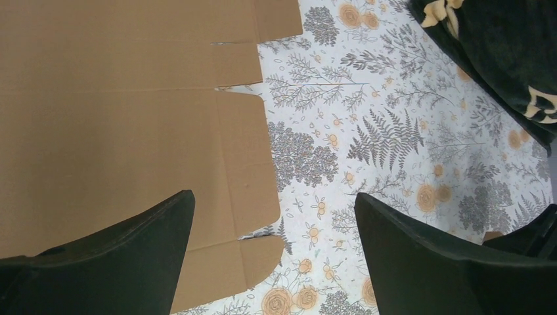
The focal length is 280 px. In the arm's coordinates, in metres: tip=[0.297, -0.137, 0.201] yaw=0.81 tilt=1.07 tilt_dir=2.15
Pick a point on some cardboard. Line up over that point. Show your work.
Cardboard: at (122, 130)
Spot straight below the gripper: (212, 199)
Gap right in the image ≈ -0.097 m
Gap up in the image ≈ 0.072 m
Image right, in the arm's axes = (cos(yaw), sin(yaw)) = (cos(0.81), sin(0.81)) = (0.689, 0.724)
Image up, in the arm's axes = (-sin(yaw), cos(yaw)) = (-0.724, 0.689)
Move = gap right * image right + gap up * image up = -0.097 * (0.689, 0.724) + 0.072 * (-0.724, 0.689) = (-0.119, -0.021) m
Target = tip + move = (0.297, -0.137) + (-0.119, -0.021) = (0.178, -0.158) m
Distance to move = sqrt((-0.119)^2 + (-0.021)^2) = 0.121 m
Lined up to begin with (within 0.02 m)? 0.121 >= 0.02, so no
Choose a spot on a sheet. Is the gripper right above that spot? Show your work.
Sheet: at (389, 129)
Spot straight below the gripper: (212, 199)
Gap right in the image ≈ 0.269 m
Gap up in the image ≈ 0.111 m
Image right, in the arm's axes = (cos(yaw), sin(yaw)) = (cos(0.81), sin(0.81)) = (0.689, 0.724)
Image up, in the arm's axes = (-sin(yaw), cos(yaw)) = (-0.724, 0.689)
Move = gap right * image right + gap up * image up = 0.269 * (0.689, 0.724) + 0.111 * (-0.724, 0.689) = (0.105, 0.271) m
Target = tip + move = (0.297, -0.137) + (0.105, 0.271) = (0.402, 0.134) m
Distance to move = sqrt(0.105^2 + 0.271^2) = 0.291 m
Lined up (within 0.02 m)? 0.291 >= 0.02, so no
